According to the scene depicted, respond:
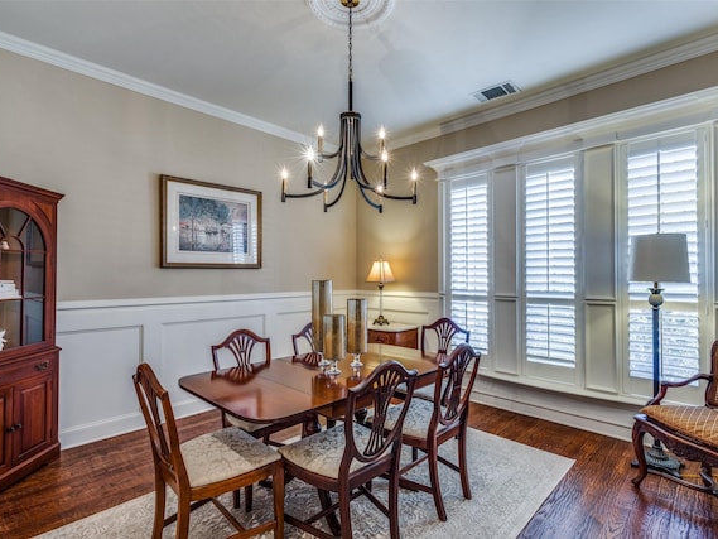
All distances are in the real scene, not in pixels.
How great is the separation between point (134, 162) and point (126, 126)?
292 millimetres

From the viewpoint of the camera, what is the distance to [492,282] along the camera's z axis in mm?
3893

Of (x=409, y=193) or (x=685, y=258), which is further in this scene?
(x=409, y=193)

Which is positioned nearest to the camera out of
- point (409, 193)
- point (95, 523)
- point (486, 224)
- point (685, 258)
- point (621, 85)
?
point (95, 523)

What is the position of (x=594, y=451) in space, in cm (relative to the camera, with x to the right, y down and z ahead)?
(177, 137, 292)

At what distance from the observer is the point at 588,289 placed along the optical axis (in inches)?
129

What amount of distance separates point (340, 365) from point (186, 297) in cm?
186

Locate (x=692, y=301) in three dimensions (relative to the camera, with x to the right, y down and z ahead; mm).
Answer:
(2397, 227, 2791)

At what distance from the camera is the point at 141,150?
11.2 feet

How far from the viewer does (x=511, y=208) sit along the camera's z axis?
3.76 metres

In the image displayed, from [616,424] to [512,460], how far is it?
3.51ft

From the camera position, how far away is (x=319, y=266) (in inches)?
190

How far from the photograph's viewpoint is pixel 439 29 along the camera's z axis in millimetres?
2647

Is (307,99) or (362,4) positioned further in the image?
(307,99)

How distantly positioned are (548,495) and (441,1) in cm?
306

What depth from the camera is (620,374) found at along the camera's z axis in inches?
123

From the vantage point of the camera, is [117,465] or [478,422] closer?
[117,465]

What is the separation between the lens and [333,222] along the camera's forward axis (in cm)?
502

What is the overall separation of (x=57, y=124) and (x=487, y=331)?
4.08 meters

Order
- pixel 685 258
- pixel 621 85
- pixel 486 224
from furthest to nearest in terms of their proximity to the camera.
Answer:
pixel 486 224, pixel 621 85, pixel 685 258

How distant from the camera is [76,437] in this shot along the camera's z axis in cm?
306

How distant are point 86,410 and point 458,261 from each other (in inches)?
141

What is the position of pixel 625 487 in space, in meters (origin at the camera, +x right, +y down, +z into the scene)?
(1.66, 1.36, 2.42)
